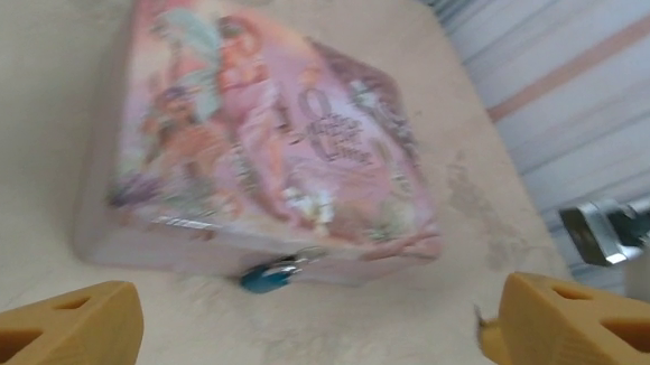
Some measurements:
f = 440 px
Query: Which direction in the image, down or up, should the padlock at 267,275 be moved toward the tin at 239,128?
Result: up
Query: Based on the image, should the gripper go right or left to line up with the tin at 239,128?
Result: left
Query: Horizontally in the frame, is the padlock at 267,275 to the right or left of the hand?
Result: left
